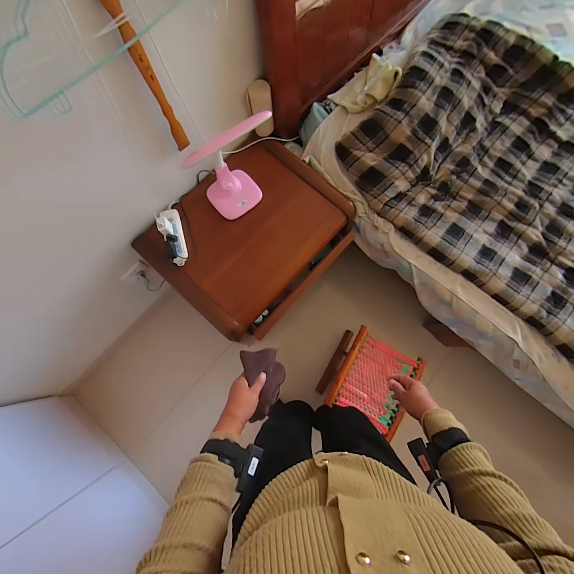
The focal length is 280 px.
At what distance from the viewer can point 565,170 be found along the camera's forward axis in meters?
0.956

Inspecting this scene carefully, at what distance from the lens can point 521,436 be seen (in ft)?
5.183

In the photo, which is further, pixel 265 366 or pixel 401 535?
pixel 265 366

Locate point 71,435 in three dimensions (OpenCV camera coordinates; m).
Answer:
(-0.801, 0.553, 1.037)

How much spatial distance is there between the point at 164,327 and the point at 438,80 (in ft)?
4.439

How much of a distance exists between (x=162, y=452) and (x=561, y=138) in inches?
78.87

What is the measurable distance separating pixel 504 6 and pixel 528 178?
2.370 ft

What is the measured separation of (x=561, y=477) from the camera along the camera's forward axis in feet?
4.759

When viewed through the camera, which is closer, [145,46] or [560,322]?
[145,46]

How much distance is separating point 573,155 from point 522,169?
7.02 inches

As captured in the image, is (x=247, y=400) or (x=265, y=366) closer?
(x=247, y=400)

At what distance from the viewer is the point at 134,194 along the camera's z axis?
2.609 ft

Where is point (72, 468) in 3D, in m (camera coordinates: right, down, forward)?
(-0.747, 0.631, 0.973)

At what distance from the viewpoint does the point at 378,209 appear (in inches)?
36.17

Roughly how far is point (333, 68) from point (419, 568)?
45.89 inches

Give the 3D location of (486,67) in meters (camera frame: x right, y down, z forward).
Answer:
(0.718, -0.791, 1.006)

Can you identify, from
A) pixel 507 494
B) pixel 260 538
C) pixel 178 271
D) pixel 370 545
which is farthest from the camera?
pixel 178 271

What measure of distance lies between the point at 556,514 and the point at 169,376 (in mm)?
2185

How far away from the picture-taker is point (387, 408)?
0.971 m

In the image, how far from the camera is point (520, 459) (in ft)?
5.318

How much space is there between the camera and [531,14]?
1.077 m

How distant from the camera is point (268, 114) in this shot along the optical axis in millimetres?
591

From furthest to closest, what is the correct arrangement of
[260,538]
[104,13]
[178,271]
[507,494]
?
[178,271], [104,13], [507,494], [260,538]
